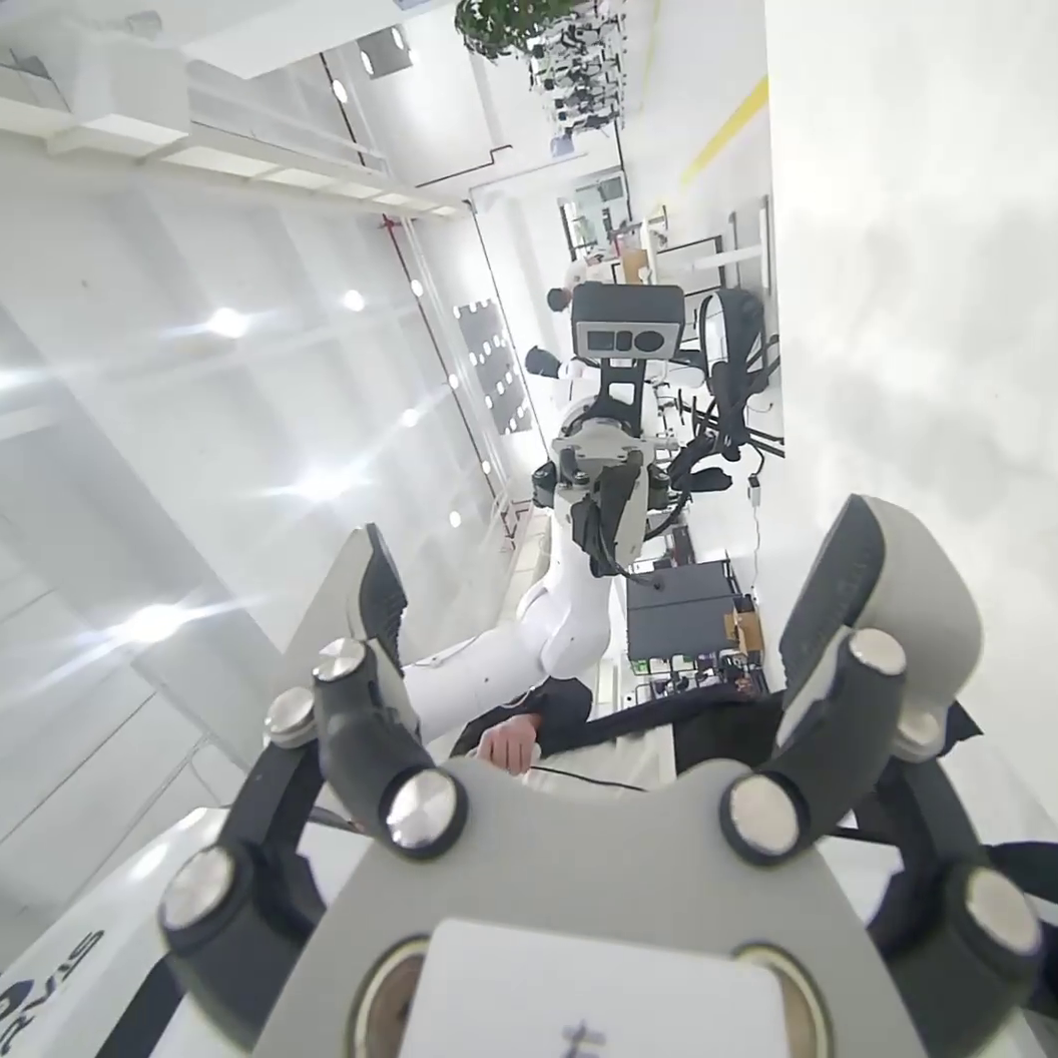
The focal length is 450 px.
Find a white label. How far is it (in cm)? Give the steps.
Position in the image: (499, 990)
Endpoints: (418, 988), (778, 988)
Size in pixels = 778 − 418 = 360 px
True size ≈ 3.6 cm
Distance from the camera = focal length × true size ÷ size in pixels = 450 × 3.6 ÷ 360 = 4.5 cm
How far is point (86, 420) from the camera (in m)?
3.285
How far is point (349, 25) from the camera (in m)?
3.912
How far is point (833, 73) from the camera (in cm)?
27.7
